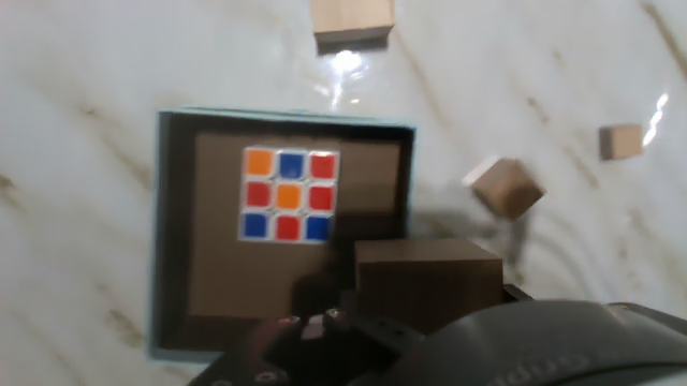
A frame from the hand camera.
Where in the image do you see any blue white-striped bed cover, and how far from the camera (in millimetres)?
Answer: Not in frame.
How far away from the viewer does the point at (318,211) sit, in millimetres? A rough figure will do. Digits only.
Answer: 288
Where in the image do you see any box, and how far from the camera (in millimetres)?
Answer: (352,19), 282 millimeters
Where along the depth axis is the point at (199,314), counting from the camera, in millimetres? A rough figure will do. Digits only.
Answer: 354
